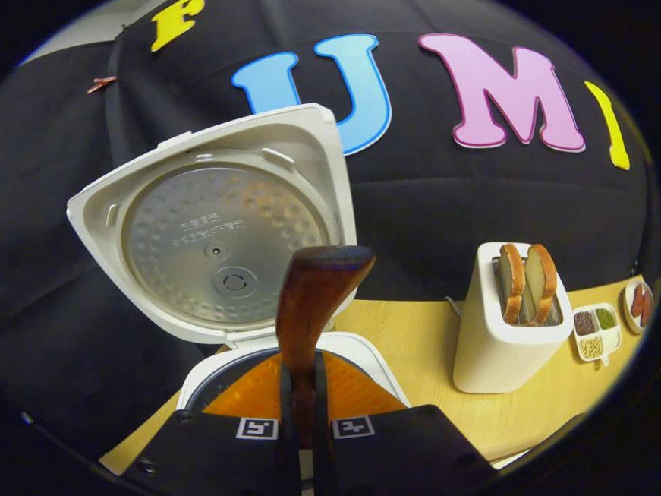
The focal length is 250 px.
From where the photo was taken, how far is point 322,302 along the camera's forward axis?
0.304ft

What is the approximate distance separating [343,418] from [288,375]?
4.6 cm

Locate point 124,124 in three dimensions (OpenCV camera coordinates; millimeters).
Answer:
(-601, -425, 430)

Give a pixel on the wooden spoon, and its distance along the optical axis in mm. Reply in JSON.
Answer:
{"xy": [310, 298], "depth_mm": 91}

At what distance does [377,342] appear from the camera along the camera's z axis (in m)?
0.41

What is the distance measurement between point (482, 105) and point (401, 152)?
0.22 meters

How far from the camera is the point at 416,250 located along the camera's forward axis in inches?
20.88

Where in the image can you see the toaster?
(508, 329)

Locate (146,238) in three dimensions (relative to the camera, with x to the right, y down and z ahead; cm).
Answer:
(-14.1, -0.8, 15.0)

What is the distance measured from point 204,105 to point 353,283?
59.3 cm

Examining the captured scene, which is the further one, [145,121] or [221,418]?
[145,121]

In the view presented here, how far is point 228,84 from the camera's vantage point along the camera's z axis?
1.299 feet

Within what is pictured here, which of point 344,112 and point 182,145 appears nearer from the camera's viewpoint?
point 182,145

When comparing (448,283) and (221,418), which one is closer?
(221,418)

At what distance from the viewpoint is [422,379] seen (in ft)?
1.01

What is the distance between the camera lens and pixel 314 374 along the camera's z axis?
0.11m

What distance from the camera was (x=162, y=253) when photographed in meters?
0.16

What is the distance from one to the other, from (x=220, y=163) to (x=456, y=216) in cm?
46.0

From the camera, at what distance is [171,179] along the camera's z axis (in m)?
0.13
